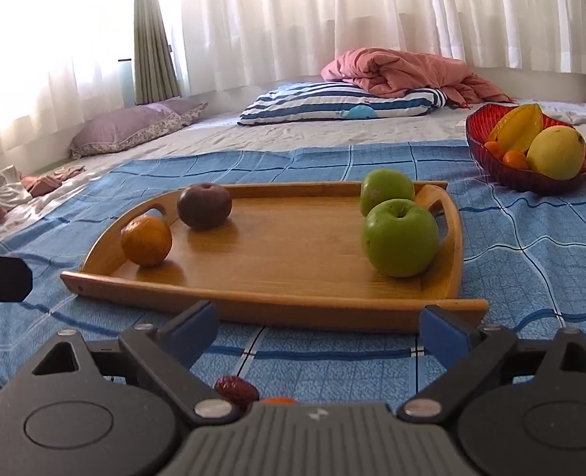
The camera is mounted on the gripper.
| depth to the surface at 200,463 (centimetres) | 5 |
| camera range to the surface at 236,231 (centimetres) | 40 |
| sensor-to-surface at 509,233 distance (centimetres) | 31 |
